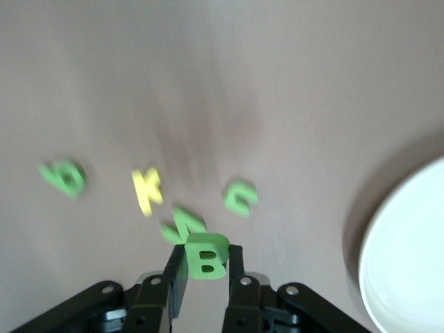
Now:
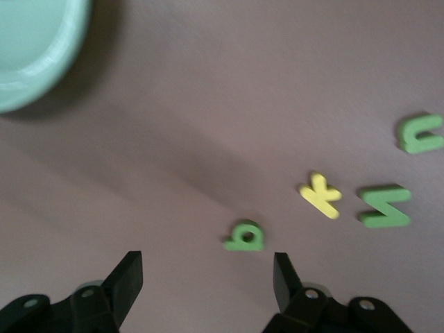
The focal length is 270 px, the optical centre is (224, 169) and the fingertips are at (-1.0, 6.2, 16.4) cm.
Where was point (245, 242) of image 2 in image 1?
[62, 180]
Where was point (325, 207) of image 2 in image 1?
[144, 201]
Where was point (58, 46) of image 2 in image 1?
out of view
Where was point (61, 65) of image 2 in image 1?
out of view
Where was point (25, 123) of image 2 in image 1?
out of view
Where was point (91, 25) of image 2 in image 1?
out of view
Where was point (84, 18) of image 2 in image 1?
out of view
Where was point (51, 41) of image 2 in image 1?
out of view
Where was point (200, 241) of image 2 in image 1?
[22, 150]
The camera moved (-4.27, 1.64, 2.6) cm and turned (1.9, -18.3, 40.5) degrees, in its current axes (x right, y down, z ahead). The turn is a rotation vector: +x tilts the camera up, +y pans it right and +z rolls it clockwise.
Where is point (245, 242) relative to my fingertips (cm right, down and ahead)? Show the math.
Match in image 1: (62, 180)
Lens distortion: small
With the camera's turn undone = (62, 180) rotated by (-1.9, 18.3, -40.5) degrees = (199, 251)
Parallax in x = 199 - 245 = -46 px
Pixels from centre = 199 - 224 = -25 px
Depth = (focal length · move right - pixels from centre · move ahead) / parallax = (270 · (-4.27) - (-25) · 2.6) / (-46) = (-1152.9 - (-65)) / (-46) = -1087.9 / (-46) = 23.7 cm
Right of the camera = (x - centre x) · depth / focal length = (245 - 224) · 23.7 / 270 = 1.8 cm
Down from the camera = (y - centre y) · depth / focal length = (242 - 169) · 23.7 / 270 = 6.4 cm
From the fingertips = (right, down, depth) - fingertips = (1.8, 6.4, 23.7) - (-1.0, 6.2, 16.4) = (2.8, 0.2, 7.3) cm
Is that point where the fingertips would close? no
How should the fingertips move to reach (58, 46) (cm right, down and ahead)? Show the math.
Match in image 1: out of view, so can't triangulate
Estimated depth ≈ 20.0 cm
Right of the camera = (x - centre x) · depth / focal length = (58 - 224) · 20.0 / 270 = -12.3 cm
Down from the camera = (y - centre y) · depth / focal length = (46 - 169) · 20.0 / 270 = -9.1 cm
From the fingertips = (right, down, depth) - fingertips = (-12.3, -9.1, 20.0) - (-1.0, 6.2, 16.4) = (-11.3, -15.3, 3.6) cm
Is that point where the fingertips would close? no
